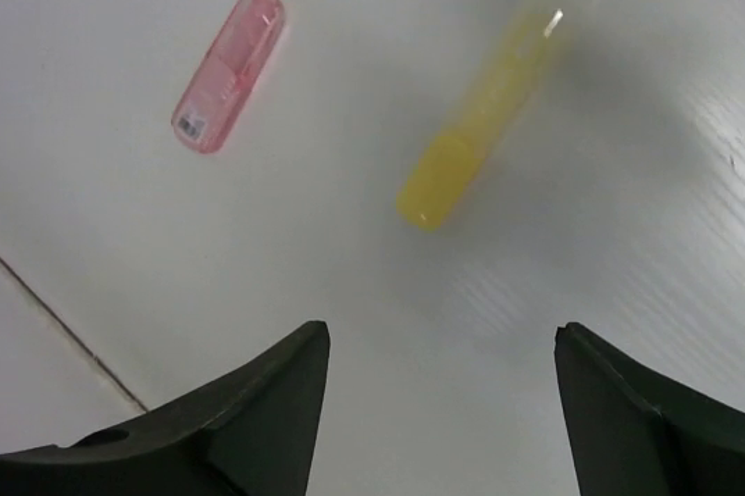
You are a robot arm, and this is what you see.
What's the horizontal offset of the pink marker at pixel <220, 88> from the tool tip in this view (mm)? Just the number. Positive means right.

-106

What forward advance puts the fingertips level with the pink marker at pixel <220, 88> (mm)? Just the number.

150

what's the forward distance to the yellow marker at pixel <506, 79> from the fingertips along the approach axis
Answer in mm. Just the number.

113

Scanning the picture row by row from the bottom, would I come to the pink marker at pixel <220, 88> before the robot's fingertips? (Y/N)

N

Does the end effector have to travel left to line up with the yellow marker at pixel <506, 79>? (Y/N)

N

